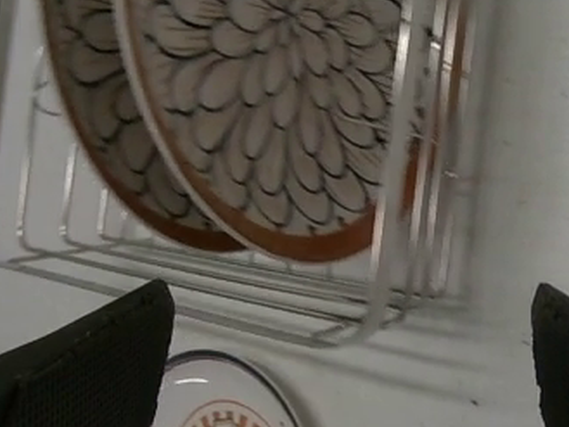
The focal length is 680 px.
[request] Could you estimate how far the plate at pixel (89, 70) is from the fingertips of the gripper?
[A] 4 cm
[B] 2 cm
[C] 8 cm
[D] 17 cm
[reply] D
